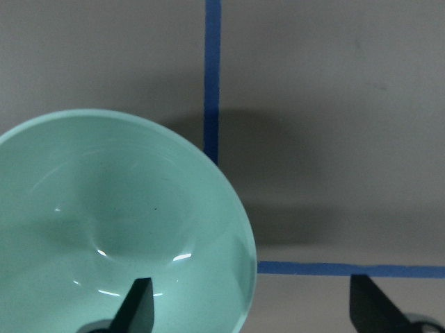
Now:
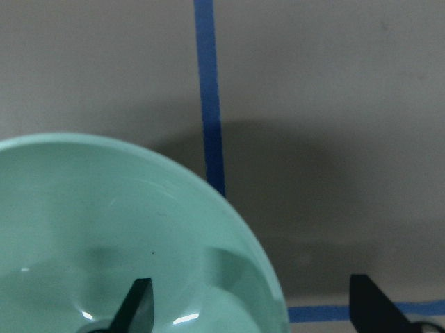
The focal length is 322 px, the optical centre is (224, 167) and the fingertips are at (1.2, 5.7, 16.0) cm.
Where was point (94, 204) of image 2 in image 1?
[113, 165]
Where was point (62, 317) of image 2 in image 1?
[79, 253]
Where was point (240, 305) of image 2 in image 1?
[223, 254]
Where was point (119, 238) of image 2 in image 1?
[129, 195]
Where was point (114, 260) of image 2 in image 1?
[123, 212]
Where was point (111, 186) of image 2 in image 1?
[127, 152]
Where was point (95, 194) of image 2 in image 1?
[113, 158]
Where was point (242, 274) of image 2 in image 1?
[227, 230]
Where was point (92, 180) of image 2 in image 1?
[113, 145]
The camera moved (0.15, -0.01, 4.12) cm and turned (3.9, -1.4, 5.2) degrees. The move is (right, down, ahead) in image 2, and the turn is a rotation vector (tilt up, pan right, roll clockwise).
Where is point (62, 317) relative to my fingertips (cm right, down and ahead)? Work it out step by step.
Match in image 1: (79, 253)
Lens distortion: small
Corrected for the turn = (79, 253) rotated by (-3.9, 1.4, -5.2) degrees = (95, 289)
Disparity in x = 95 - 62 = 33 px
Pixels from centre = 95 - 224 = -129 px
Depth = (focal length × move right - pixels from centre × move ahead) / disparity = (322 × 0.15 - (-129) × 4.12) / 33 = (48.3 - (-531.48)) / 33 = 579.78 / 33 = 17.6 cm
Right of the camera = (x - centre x) × depth / focal length = (62 - 224) × 17.6 / 322 = -8.9 cm
Down from the camera = (y - centre y) × depth / focal length = (317 - 167) × 17.6 / 322 = 8.2 cm
Offset = (right, down, depth) - fingertips = (-8.9, 8.2, 17.6) - (1.2, 5.7, 16.0) = (-10.1, 2.5, 1.6) cm
Would the fingertips close on that exact spot? no
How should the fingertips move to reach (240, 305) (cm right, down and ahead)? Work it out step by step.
Match in image 1: (223, 254)
Lens distortion: small
Corrected for the turn = (223, 254) rotated by (-3.9, 1.4, -5.2) degrees = (240, 277)
Disparity in y = 277 - 305 = -28 px
Pixels from centre = 277 - 167 = 110 px
Depth = (focal length × move down - pixels from centre × move ahead) / disparity = (322 × (-0.01) - 110 × 4.12) / (-28) = (-3.22 - 453.2) / (-28) = -456.42 / (-28) = 16.3 cm
Right of the camera = (x - centre x) × depth / focal length = (240 - 224) × 16.3 / 322 = 0.8 cm
Down from the camera = (y - centre y) × depth / focal length = (305 - 167) × 16.3 / 322 = 7.0 cm
Offset = (right, down, depth) - fingertips = (0.8, 7.0, 16.3) - (1.2, 5.7, 16.0) = (-0.4, 1.3, 0.3) cm
Would the fingertips close on that exact spot? maybe
